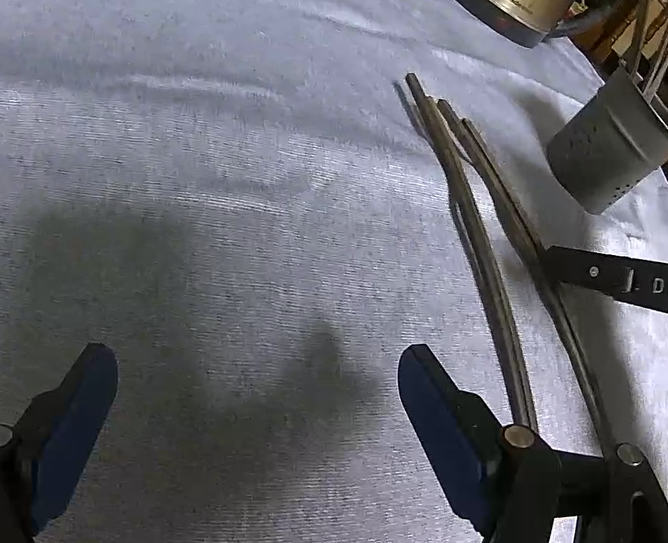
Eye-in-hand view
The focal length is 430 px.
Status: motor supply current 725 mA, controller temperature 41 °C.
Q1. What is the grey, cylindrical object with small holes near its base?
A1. It is a container with several thin items standing inside it.

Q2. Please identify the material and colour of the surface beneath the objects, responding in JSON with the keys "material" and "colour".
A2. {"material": "cloth", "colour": "grey"}

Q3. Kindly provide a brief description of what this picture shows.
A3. The picture shows dark gripper fingers above a wrinkled grey cloth, with long thin sticks, a grey container and part of a brass-coloured vessel towards the right.

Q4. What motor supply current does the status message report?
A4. The reported motor supply current is 725 mA.

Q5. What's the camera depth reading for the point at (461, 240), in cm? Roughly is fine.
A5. 22

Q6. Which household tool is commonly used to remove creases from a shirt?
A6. A clothes iron.

